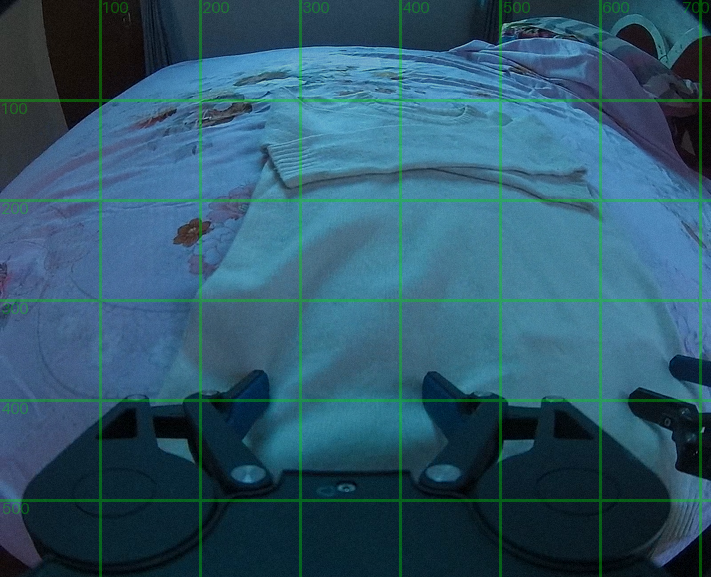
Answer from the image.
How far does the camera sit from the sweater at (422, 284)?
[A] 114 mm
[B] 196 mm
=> [B] 196 mm
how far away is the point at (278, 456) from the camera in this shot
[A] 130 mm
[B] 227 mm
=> [A] 130 mm
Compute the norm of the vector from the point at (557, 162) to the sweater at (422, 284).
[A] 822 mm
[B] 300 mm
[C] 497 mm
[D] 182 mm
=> [B] 300 mm
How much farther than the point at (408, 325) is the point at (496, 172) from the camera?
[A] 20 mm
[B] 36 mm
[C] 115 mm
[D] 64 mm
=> [C] 115 mm
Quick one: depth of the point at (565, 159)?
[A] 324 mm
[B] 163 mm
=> [A] 324 mm
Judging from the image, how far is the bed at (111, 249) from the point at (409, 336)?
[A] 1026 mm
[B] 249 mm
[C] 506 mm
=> [B] 249 mm
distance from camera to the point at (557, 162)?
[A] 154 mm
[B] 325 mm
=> [B] 325 mm
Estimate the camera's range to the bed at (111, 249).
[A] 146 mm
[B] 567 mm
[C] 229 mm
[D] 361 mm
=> [C] 229 mm
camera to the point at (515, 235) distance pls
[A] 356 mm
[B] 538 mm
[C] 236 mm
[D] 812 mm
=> [C] 236 mm
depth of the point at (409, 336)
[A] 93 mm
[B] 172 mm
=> [B] 172 mm
